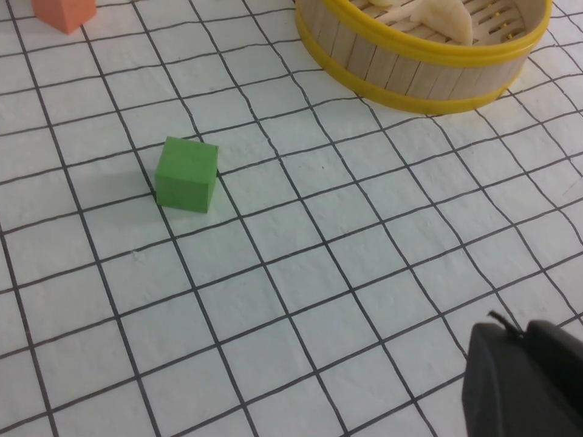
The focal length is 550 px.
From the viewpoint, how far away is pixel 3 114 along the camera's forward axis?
1.347 ft

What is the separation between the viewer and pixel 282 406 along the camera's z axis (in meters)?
0.322

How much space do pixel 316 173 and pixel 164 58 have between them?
0.169 metres

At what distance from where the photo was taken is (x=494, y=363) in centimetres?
9.3

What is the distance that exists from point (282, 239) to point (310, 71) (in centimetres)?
18.5

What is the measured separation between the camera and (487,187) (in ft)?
1.491

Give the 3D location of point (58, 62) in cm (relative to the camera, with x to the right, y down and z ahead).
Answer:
(-18.7, -12.6, 45.0)

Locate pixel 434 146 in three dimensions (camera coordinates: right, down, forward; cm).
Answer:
(12.3, -6.2, 47.1)

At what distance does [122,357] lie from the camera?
323 millimetres

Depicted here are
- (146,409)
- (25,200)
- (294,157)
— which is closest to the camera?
(146,409)

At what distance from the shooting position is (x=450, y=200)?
43.8 cm

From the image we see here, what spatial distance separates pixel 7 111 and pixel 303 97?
0.757 ft

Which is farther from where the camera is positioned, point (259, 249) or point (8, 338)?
point (259, 249)

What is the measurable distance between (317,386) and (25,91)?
311 mm

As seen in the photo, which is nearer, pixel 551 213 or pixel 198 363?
pixel 198 363

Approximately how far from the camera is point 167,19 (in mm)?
504

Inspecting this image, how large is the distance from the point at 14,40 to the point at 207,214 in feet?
0.746

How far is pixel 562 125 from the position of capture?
0.518m

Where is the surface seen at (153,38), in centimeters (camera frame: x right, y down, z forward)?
(-12.1, -15.8, 48.7)

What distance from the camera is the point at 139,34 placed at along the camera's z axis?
48.6cm

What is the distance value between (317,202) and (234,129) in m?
0.093

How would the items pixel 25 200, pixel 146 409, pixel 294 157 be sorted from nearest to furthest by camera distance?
pixel 146 409
pixel 25 200
pixel 294 157
